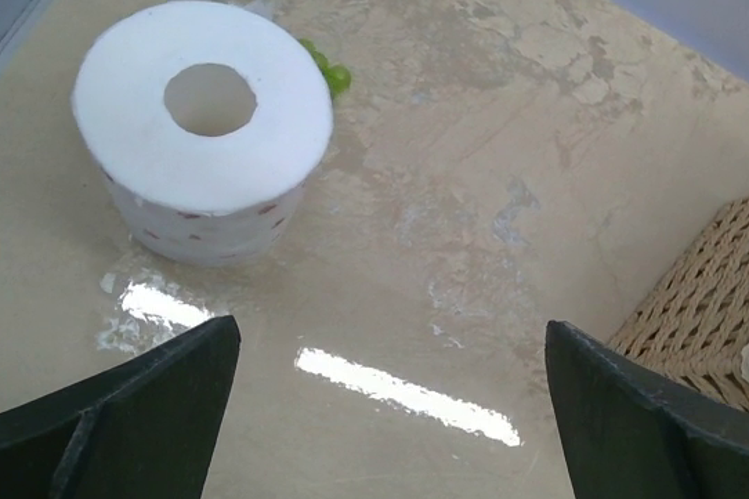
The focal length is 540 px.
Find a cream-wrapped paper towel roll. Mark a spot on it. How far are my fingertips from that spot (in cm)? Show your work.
Where the fingertips would meet: at (389, 331), depth ~ 14.8 cm
Cream-wrapped paper towel roll: at (203, 112), depth ~ 25.2 cm
Ahead = object depth - fingertip depth = 25.2 - 14.8 = 10.4 cm
Right of the fingertips ~ -9.3 cm
Down from the fingertips ~ -8.5 cm
Distance = sqrt(ahead**2 + right**2 + down**2) = sqrt(10.4**2 + (-9.3)**2 + (-8.5)**2) = 16.3 cm
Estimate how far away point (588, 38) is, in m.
0.51
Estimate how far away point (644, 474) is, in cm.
8.5
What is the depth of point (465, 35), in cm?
45.4
